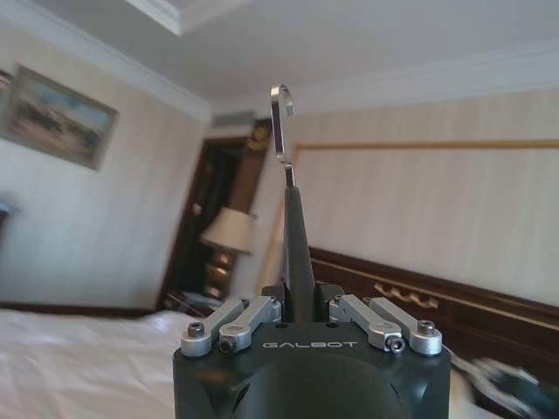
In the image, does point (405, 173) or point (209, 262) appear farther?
point (209, 262)

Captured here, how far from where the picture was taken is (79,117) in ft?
10.184

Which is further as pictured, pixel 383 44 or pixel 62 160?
pixel 62 160

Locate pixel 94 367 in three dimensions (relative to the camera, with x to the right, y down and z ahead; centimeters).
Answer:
(-60.6, 49.9, 110.9)

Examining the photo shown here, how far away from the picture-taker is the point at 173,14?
2.562 meters

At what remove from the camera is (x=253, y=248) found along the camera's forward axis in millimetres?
2954

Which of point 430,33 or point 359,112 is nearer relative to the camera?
point 430,33

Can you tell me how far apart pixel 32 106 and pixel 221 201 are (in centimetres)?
190.2

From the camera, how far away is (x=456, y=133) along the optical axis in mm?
2043

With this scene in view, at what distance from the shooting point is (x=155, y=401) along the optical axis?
102.3 cm

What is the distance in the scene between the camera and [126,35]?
2866mm

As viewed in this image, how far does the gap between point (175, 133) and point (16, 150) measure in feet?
4.783

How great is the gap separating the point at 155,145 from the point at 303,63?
1864mm

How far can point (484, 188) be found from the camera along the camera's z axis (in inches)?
73.34

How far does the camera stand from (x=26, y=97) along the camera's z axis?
2.818m

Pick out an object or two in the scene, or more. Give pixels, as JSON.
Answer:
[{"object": "clothes hanger", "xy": [277, 127]}]

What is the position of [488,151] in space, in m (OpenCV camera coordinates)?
(1.146, -0.349, 1.894)

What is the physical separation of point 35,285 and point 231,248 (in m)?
1.873
